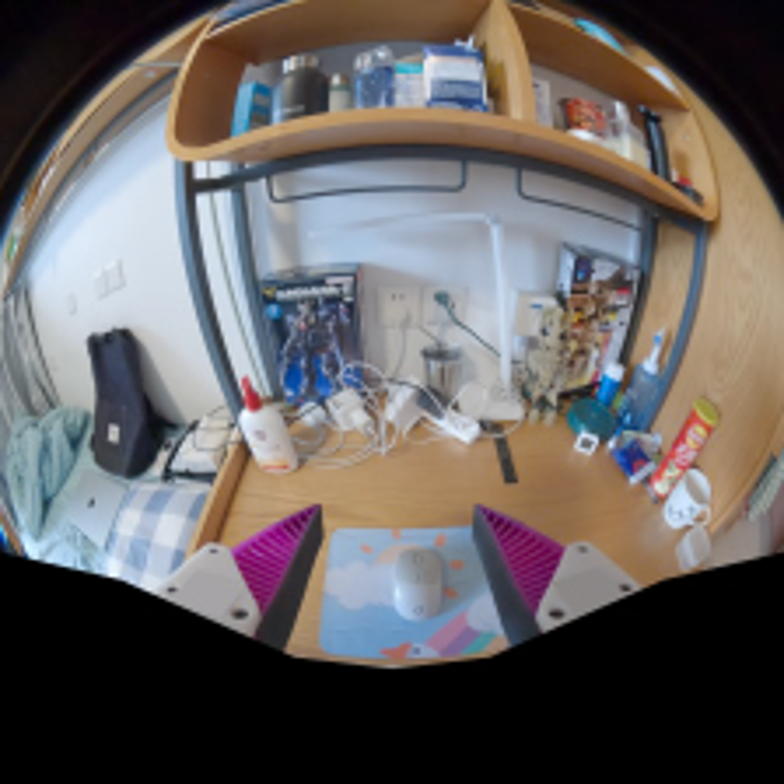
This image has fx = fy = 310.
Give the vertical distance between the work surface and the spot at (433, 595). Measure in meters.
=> About 0.036m.
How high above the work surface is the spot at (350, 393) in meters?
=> About 0.064m.
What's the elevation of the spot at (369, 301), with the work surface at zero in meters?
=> About 0.222m.
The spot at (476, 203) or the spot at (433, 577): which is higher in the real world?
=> The spot at (476, 203).
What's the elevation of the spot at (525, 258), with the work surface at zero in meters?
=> About 0.320m.
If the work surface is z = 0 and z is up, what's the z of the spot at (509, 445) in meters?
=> About 0.000m.
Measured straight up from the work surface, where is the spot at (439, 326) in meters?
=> About 0.165m.
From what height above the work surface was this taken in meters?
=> About 0.439m.
